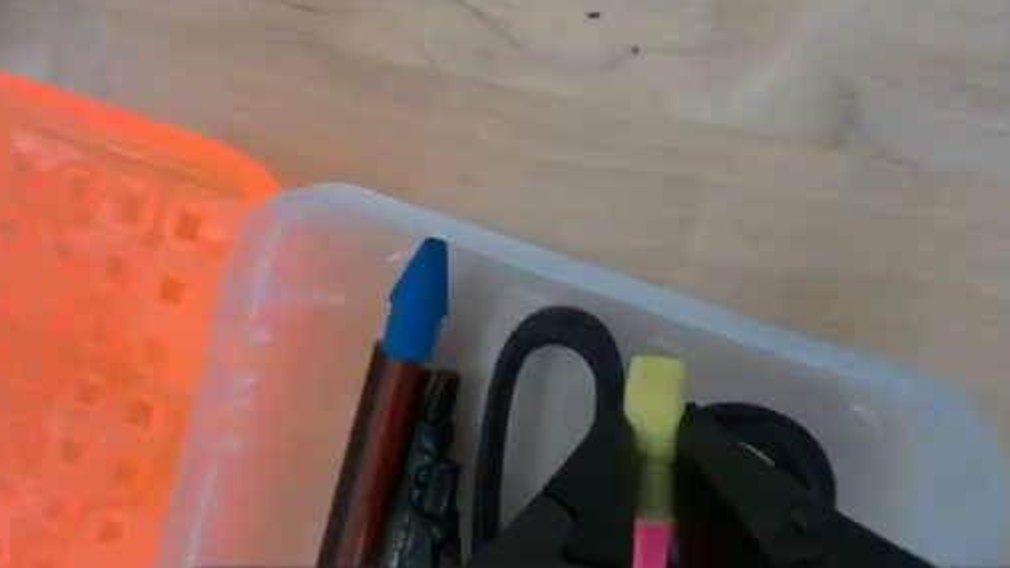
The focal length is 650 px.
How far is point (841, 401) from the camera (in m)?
0.119
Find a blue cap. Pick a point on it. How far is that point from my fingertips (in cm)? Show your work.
Where the fingertips would meet: pixel (649, 436), depth ~ 10.9 cm
Blue cap: pixel (419, 305), depth ~ 13.5 cm
Forward = object depth - fingertip depth = 13.5 - 10.9 = 2.6 cm
Right of the fingertips ~ -4.6 cm
Down from the fingertips ~ -2.3 cm
Total distance = sqrt(forward**2 + right**2 + down**2) = sqrt(2.6**2 + (-4.6)**2 + (-2.3)**2) = 5.8 cm
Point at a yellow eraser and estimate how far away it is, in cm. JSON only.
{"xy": [652, 451], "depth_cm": 9.8}
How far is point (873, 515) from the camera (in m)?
0.117
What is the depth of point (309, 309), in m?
0.156
